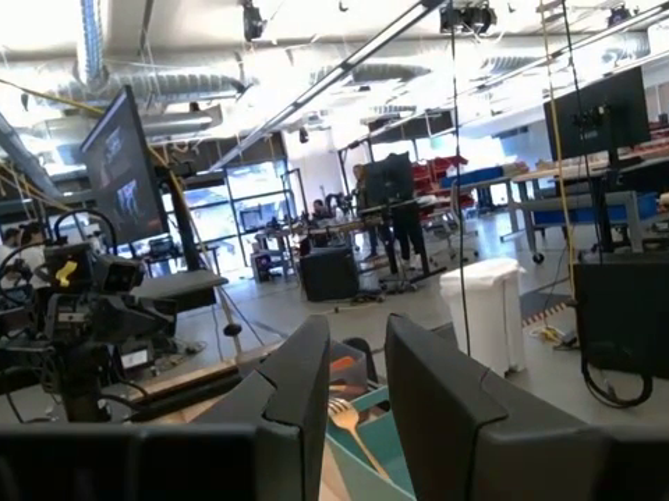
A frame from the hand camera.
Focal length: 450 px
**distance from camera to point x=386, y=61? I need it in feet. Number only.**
18.4

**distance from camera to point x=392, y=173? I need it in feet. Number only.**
16.2

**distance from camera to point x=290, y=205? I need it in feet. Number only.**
19.3

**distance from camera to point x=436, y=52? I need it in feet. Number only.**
19.0

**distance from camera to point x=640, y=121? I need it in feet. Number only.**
8.5

